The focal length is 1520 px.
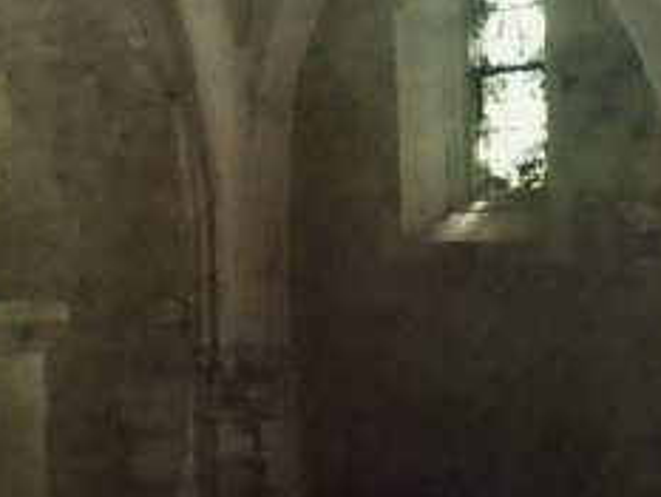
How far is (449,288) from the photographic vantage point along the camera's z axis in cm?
649

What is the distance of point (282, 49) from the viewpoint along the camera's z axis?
679 cm

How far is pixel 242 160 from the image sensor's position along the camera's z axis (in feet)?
22.4

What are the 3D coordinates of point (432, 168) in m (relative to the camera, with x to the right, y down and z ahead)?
(0.44, -0.35, 6.66)

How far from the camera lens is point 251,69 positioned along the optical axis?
6802mm

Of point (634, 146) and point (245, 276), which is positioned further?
point (245, 276)

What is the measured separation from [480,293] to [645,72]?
1.26m

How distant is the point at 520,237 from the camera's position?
6.22 m

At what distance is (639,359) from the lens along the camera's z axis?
5.84m

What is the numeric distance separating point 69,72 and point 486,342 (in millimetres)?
2108

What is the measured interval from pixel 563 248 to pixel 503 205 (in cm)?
45

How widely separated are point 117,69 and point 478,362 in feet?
6.58

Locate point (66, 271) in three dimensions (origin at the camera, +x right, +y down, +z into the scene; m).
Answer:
(-1.14, 0.10, 6.52)

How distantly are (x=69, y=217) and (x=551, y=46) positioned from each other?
2.16 metres

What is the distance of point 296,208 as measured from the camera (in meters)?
7.04

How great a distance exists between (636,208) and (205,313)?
2107 mm

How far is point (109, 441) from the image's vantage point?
6.66 m

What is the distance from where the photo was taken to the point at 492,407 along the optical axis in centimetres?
639

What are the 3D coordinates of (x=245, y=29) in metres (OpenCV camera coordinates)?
(-0.38, -0.98, 6.75)
